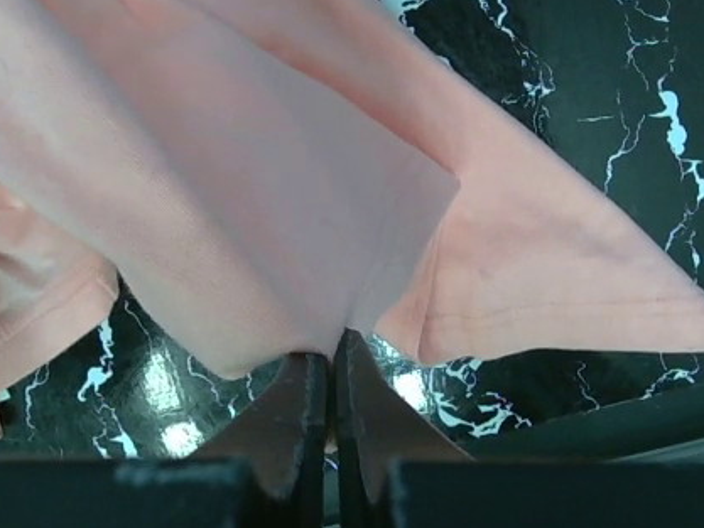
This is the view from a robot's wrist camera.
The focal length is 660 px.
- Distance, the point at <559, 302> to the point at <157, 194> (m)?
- Looks like 0.197 metres.
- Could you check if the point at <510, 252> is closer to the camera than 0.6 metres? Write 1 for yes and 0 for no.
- 1
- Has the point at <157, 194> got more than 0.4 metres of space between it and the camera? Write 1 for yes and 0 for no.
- 0
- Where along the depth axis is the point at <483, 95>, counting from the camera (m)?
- Estimated at 0.274 metres.
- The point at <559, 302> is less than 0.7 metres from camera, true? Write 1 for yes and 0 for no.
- 1
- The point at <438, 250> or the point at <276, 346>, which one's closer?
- The point at <276, 346> sits closer.
